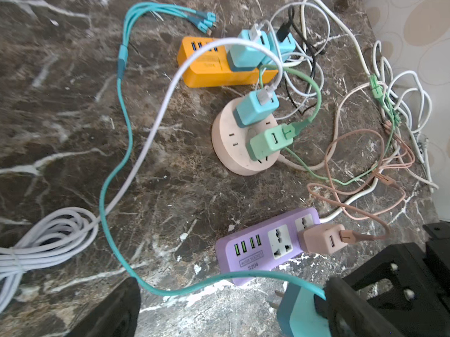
are the fingers sitting to the right of the teal two-pin charger plug? Answer: no
The teal two-pin charger plug is the target. Which way does the lilac power strip have to move in the image to reach it, right or left? Answer: right
Say the robot moves its gripper 3 inches forward in the direction it's pointing. Would the fingertips end up short of where they'd be level with the teal two-pin charger plug? Answer: no
